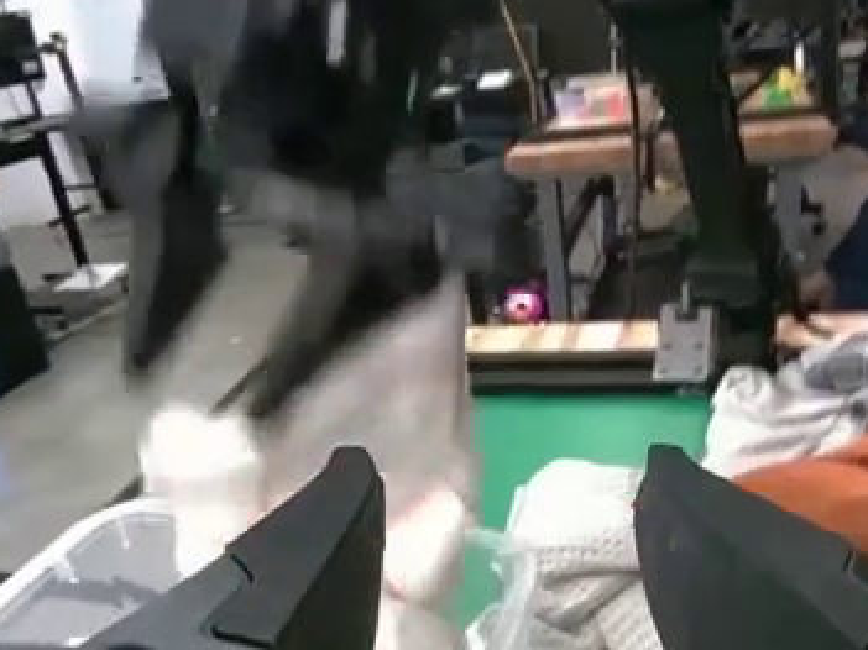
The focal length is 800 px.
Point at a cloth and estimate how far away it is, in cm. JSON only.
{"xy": [780, 421], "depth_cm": 65.1}
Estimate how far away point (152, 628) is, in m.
0.061
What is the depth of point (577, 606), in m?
0.460
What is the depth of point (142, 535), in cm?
43.0
